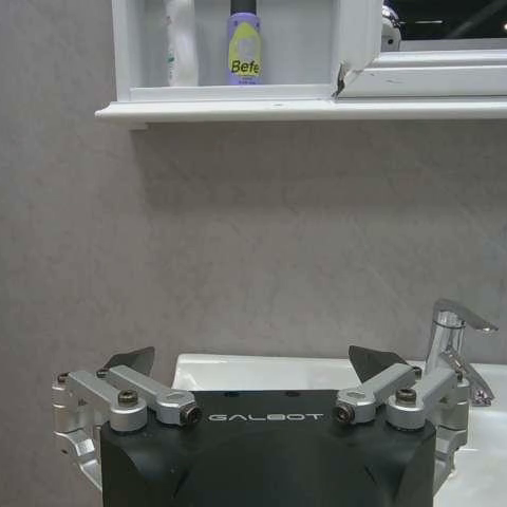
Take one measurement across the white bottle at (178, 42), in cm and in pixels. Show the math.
True span: about 3.5 cm
Edge pixels: (168, 43), (196, 42)
Apparent span = sqrt((196 - 168)^2 + (43 - 42)^2) = 28 px
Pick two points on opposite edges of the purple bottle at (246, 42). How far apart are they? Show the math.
True span: about 4.2 cm
Edge pixels: (228, 42), (261, 42)
Apparent span = 261 - 228 = 33 px
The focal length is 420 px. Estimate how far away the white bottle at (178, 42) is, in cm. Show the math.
Distance from the camera = focal length * true span / apparent span = 420 * 3.5 / 28 = 52.5 cm
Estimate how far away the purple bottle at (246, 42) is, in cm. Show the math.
Distance from the camera = focal length * true span / apparent span = 420 * 4.2 / 33 = 53.5 cm
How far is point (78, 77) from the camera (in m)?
0.63
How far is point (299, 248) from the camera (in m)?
0.65
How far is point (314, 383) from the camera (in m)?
0.66
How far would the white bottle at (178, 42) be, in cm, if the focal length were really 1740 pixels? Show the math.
Distance from the camera = focal length * true span / apparent span = 1740 * 3.5 / 28 = 217.5 cm
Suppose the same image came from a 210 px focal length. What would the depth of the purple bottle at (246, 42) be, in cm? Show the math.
Distance from the camera = focal length * true span / apparent span = 210 * 4.2 / 33 = 26.7 cm
